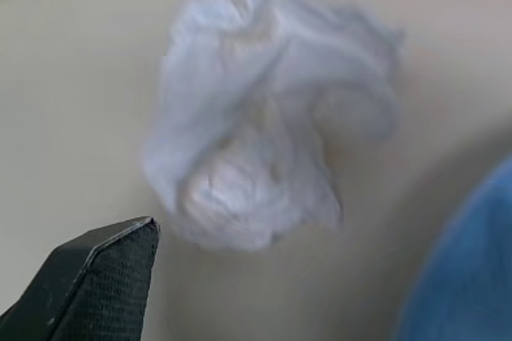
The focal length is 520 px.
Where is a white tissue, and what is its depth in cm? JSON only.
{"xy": [270, 68], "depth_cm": 11.9}
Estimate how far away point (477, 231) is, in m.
0.12
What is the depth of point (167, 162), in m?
0.12
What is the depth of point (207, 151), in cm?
11.9
